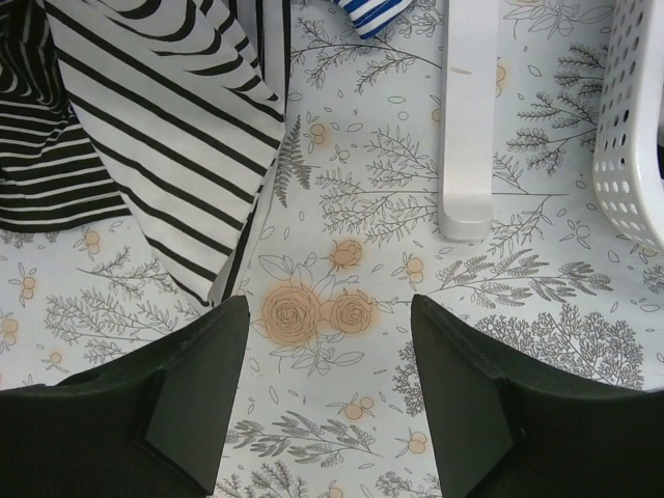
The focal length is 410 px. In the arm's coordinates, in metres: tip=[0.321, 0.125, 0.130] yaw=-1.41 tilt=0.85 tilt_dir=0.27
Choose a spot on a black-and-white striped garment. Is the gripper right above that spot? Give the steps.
Black-and-white striped garment: at (173, 101)
Where the gripper would land: (352, 278)
Error right in the picture ≈ -0.104 m
Error up in the picture ≈ 0.107 m
Picture right, in the arm's axes = (cos(yaw), sin(yaw)) = (cos(-1.41), sin(-1.41)) = (0.160, -0.987)
Picture up, in the arm's axes = (-sin(yaw), cos(yaw)) = (0.987, 0.160)
Move = error right × picture right + error up × picture up = -0.104 × (0.160, -0.987) + 0.107 × (0.987, 0.160) = (0.089, 0.120) m
New position = tip + move = (0.321, 0.125) + (0.089, 0.120) = (0.410, 0.245) m
Length of the move = √(0.089² + 0.120²) = 0.149 m
Lined up (within 0.02 m)? 0.149 ≥ 0.02, so no
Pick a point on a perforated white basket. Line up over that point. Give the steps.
Perforated white basket: at (618, 118)
Where the gripper would land: (352, 278)
Error right in the picture ≈ 0.139 m
Error up in the picture ≈ 0.087 m
Picture right, in the arm's axes = (cos(yaw), sin(yaw)) = (cos(-1.41), sin(-1.41)) = (0.160, -0.987)
Picture up, in the arm's axes = (-sin(yaw), cos(yaw)) = (0.987, 0.160)
Move = error right × picture right + error up × picture up = 0.139 × (0.160, -0.987) + 0.087 × (0.987, 0.160) = (0.108, -0.123) m
New position = tip + move = (0.321, 0.125) + (0.108, -0.123) = (0.429, 0.002) m
Length of the move = √(0.108² + (-0.123)²) = 0.164 m
Already lined up (within 0.02 m)? 0.164 ≥ 0.02, so no
